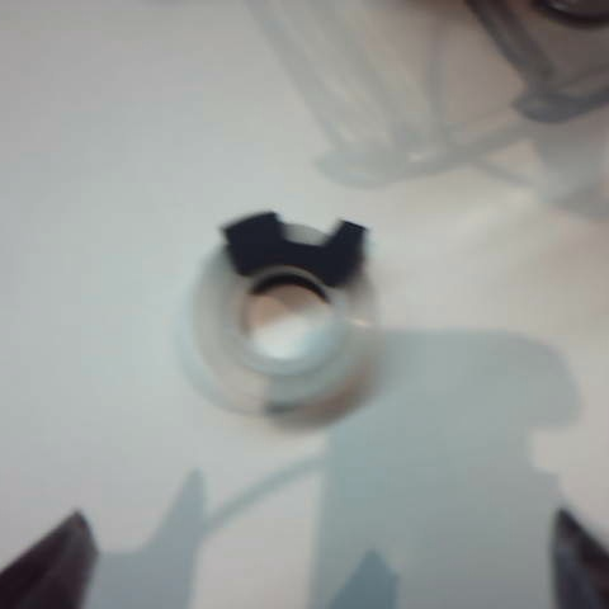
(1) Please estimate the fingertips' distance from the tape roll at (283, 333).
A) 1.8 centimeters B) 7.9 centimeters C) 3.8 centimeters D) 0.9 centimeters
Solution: B
